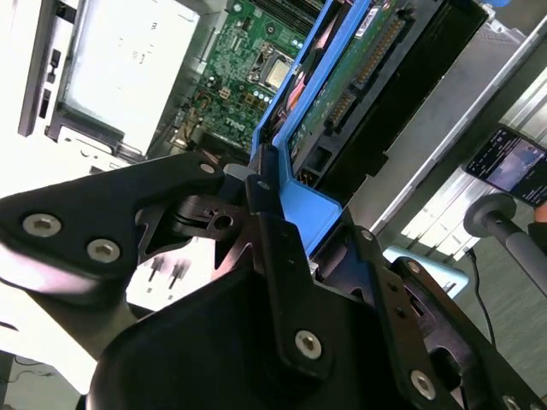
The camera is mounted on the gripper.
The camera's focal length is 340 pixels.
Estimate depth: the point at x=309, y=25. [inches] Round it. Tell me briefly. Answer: It's 15 inches away.
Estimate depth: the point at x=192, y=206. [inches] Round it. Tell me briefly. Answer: It's 4 inches away.
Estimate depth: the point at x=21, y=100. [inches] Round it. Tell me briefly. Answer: It's 11 inches away.
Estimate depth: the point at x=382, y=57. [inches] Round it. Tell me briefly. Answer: It's 5 inches away.
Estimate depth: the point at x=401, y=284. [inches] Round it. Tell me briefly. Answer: It's 4 inches away.
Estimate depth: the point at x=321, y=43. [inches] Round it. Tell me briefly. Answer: It's 8 inches away.
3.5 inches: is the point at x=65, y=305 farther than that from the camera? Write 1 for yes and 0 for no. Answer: 0
